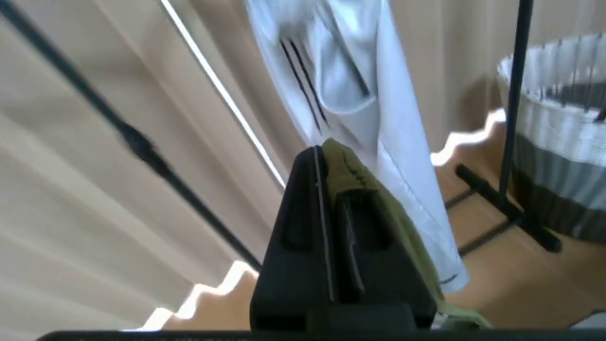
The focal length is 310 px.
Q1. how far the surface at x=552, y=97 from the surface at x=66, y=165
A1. Approx. 113.5 cm

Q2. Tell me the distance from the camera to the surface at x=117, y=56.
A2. Approx. 56.4 cm

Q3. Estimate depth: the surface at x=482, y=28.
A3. Approx. 79.8 cm

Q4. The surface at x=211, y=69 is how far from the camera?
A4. Approx. 64.0 cm

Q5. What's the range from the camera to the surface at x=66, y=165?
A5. Approx. 63.0 cm

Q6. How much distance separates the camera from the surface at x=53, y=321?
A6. Approx. 87.5 cm

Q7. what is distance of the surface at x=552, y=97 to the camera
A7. Approx. 76.2 cm

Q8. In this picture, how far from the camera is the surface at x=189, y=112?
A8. Approx. 67.1 cm

